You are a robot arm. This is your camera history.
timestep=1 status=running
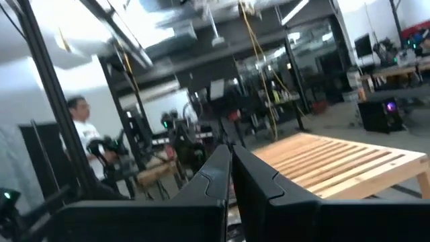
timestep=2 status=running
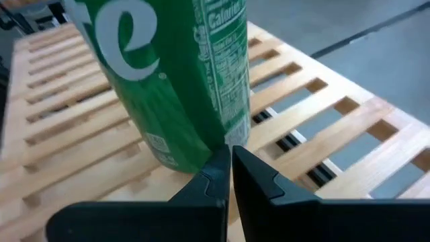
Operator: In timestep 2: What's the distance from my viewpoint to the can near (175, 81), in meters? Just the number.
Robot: 0.08
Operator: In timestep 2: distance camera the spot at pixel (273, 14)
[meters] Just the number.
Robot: 2.41
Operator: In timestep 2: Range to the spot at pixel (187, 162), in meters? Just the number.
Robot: 0.12
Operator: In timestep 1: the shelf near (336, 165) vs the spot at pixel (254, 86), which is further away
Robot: spot at pixel (254, 86)
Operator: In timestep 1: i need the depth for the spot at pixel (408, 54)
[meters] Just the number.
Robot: 2.40
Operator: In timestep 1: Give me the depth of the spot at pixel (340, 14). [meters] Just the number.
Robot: 3.84
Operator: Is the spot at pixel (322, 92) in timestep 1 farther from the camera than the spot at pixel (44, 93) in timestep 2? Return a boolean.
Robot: True
